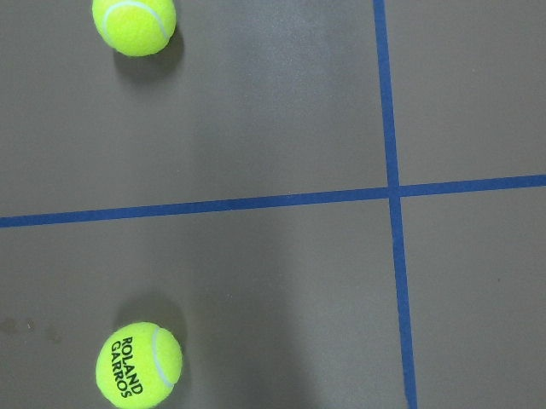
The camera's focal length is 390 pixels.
The z-distance from the camera to the spot at pixel <17, 302> is 38.2 cm.
The scene depth at the spot at pixel <287, 84> is 36.5 cm.
The spot at pixel <235, 173> is at a depth of 36.8 cm.
In camera coordinates, the spot at pixel <142, 279> has a depth of 37.3 cm.
The spot at pixel <5, 97> lies at roughly 38.8 cm from the camera.
The distance of the spot at pixel <5, 97> from the spot at pixel <17, 302> is about 20.2 cm.
The spot at pixel <66, 66> appears at a camera distance of 38.4 cm.
